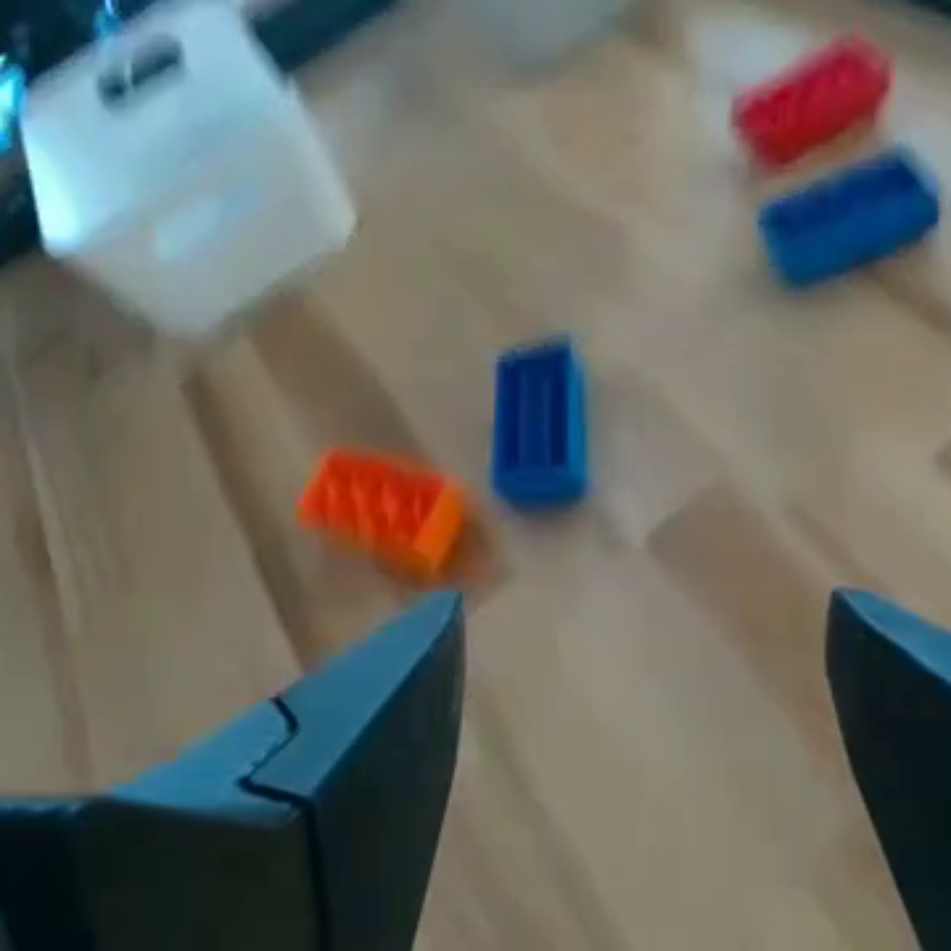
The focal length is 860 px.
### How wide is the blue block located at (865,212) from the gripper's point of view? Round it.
4 cm

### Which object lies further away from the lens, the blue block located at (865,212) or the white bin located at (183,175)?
The white bin

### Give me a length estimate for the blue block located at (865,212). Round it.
7 cm

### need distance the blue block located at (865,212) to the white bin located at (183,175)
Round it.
30 cm

